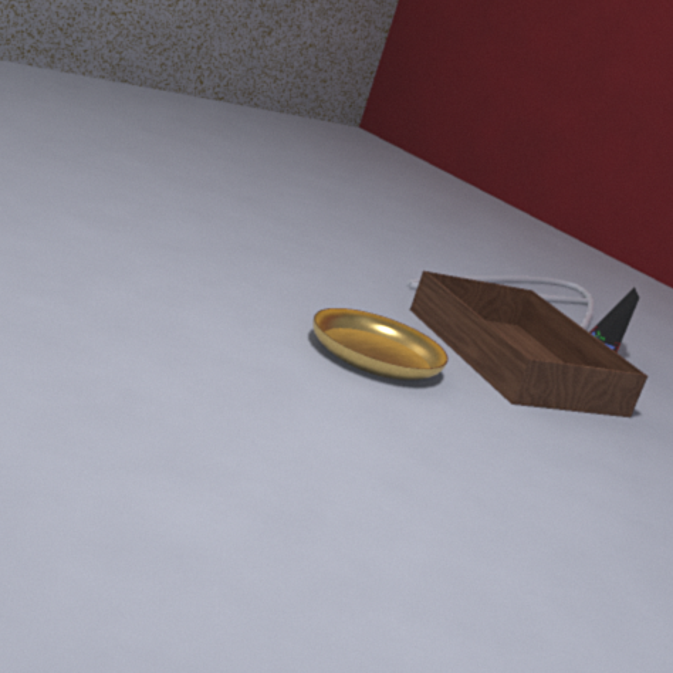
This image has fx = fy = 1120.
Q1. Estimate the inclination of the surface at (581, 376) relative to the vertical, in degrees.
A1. 0

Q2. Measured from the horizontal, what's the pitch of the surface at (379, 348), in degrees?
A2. 0

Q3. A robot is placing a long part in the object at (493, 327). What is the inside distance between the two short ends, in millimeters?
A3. 173

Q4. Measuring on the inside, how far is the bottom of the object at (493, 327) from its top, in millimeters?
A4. 35

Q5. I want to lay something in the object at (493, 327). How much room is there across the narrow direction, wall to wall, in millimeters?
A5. 115

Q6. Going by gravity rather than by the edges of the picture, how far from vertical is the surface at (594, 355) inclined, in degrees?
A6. 0

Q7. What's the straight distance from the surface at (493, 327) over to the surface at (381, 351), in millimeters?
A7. 192

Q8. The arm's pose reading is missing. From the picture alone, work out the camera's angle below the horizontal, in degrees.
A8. 19

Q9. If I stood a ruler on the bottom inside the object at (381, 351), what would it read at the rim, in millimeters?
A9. 13

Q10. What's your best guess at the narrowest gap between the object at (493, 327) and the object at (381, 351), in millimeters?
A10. 40

